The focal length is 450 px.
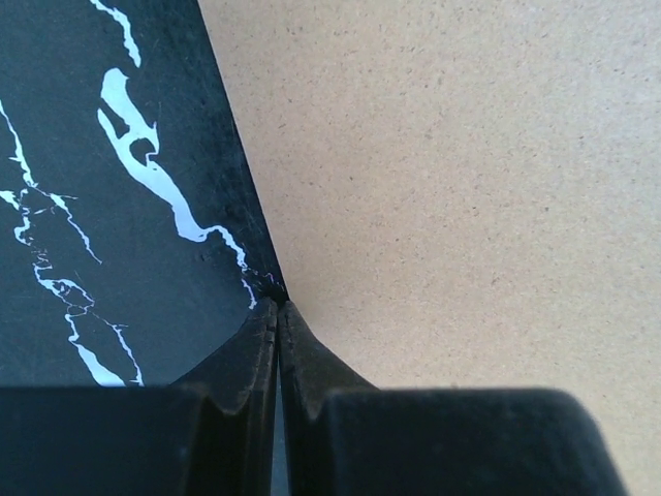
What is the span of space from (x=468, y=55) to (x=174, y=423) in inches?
4.35

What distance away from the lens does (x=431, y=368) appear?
15.7 cm

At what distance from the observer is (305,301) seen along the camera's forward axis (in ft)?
0.470

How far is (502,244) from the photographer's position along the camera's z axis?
141mm

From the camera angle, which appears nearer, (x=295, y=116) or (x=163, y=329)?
(x=295, y=116)

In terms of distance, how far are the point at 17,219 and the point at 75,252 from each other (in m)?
0.018

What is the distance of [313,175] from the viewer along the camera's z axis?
123 mm

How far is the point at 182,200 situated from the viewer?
124mm

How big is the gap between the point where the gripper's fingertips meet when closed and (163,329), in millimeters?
40

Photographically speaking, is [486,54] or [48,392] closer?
[48,392]

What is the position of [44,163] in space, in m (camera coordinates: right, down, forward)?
(-0.077, -0.023, 0.113)

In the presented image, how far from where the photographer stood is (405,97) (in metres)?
0.116

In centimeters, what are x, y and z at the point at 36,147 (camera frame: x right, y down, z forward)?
(-7.8, -2.7, 11.1)

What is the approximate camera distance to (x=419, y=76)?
0.114 metres

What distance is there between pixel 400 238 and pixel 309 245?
0.089 ft

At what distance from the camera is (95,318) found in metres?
0.140

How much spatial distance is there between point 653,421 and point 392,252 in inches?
5.82

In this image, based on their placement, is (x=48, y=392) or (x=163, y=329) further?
(x=163, y=329)

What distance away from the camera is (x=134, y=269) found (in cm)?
13.3

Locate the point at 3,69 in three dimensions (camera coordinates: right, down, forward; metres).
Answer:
(-0.079, -0.043, 0.100)

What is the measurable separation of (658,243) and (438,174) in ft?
0.256

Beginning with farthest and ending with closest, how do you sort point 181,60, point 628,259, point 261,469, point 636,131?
point 628,259
point 636,131
point 181,60
point 261,469

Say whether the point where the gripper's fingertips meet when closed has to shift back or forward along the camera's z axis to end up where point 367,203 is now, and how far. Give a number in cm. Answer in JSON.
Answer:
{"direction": "back", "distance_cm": 1.9}

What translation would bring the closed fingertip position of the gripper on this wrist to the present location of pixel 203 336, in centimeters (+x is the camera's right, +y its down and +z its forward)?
(-2.6, 1.1, 0.1)

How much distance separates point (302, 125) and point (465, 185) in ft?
0.163

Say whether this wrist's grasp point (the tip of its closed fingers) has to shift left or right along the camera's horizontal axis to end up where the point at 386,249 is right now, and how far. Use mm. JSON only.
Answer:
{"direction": "right", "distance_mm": 34}

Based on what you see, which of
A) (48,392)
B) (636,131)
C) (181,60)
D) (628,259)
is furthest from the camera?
(628,259)
